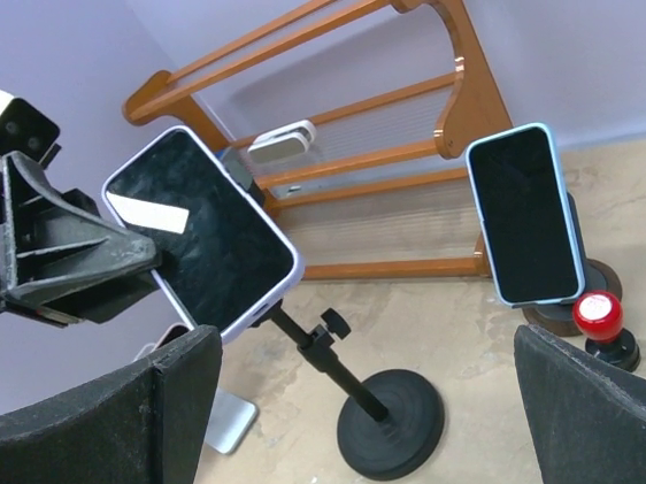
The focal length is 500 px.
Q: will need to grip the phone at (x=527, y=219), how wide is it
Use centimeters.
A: 7.7 cm
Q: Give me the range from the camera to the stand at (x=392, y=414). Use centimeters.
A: 48.6 cm
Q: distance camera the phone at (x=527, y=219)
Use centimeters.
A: 42.2 cm
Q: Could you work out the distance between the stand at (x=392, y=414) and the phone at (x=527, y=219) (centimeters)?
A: 22.2 cm
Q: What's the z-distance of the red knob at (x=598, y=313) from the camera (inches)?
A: 14.8 in
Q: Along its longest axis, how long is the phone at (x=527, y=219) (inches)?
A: 5.9 in
